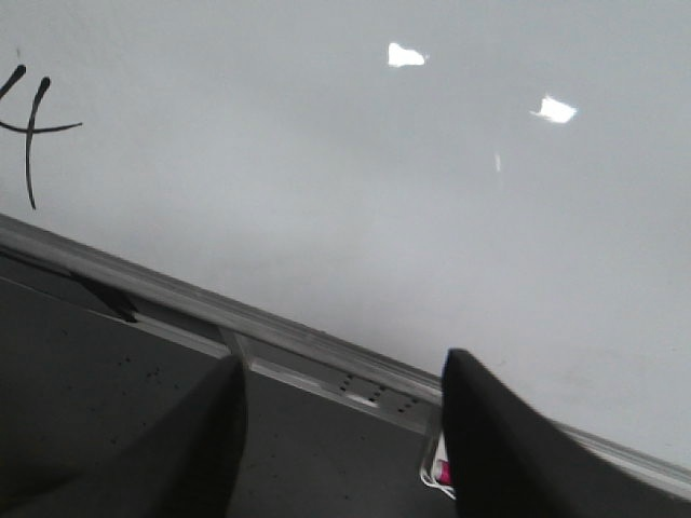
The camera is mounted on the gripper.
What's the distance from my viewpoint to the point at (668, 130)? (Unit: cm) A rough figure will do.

23

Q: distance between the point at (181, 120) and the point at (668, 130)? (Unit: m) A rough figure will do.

0.23

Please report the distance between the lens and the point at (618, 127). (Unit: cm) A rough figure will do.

24

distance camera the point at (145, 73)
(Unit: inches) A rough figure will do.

11

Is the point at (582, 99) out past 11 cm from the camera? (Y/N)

Y.

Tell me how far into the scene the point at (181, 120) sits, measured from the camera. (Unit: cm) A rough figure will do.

28

